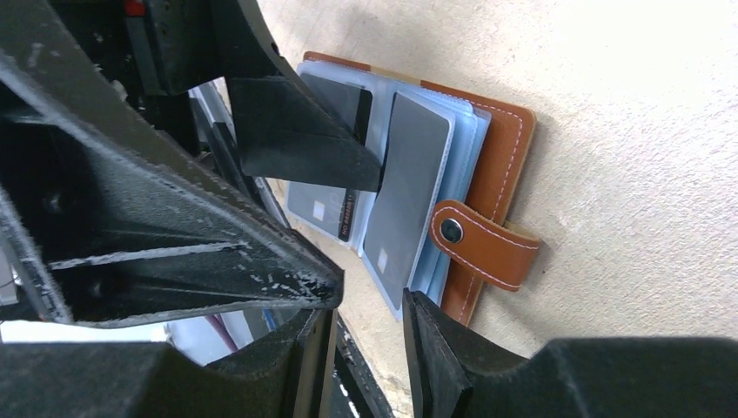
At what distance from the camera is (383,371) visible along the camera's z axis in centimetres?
22.3

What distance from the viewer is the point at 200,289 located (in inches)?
4.84

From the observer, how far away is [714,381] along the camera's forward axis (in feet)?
0.10

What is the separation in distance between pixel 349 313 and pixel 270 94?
141mm

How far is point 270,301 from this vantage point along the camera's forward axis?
122mm

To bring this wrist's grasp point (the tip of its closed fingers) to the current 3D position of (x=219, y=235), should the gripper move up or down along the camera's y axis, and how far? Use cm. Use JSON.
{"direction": "up", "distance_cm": 2.0}

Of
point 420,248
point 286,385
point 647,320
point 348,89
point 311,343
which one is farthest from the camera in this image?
point 348,89

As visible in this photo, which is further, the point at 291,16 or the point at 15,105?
the point at 291,16

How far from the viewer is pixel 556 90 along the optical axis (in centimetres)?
12.8

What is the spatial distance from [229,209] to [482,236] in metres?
0.09

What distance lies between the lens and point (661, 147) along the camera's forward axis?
107 mm

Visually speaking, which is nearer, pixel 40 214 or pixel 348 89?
pixel 40 214

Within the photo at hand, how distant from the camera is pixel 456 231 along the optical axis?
141 mm

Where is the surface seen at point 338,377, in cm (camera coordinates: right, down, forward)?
(-2.5, 11.1, 25.7)

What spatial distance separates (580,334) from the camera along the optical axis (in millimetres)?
130

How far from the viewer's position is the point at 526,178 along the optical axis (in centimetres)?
14.0

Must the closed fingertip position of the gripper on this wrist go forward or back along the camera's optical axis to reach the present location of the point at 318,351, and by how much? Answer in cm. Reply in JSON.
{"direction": "back", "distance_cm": 4.4}

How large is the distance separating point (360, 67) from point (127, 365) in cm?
19.6

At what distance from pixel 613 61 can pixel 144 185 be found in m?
0.14

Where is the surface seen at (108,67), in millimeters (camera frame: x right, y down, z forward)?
(-97, -53, 136)

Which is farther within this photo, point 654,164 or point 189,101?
point 189,101

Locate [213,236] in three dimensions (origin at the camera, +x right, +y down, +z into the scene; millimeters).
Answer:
(-49, 7, 114)

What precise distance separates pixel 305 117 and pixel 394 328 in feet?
0.40

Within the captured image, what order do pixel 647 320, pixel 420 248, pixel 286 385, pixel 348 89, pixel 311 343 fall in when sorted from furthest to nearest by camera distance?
pixel 348 89 → pixel 420 248 → pixel 647 320 → pixel 311 343 → pixel 286 385

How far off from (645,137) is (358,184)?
122 millimetres

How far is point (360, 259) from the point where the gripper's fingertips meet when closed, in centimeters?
8.0

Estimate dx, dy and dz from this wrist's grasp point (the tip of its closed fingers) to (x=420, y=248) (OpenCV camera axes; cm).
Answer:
(2.1, -1.2, 1.4)
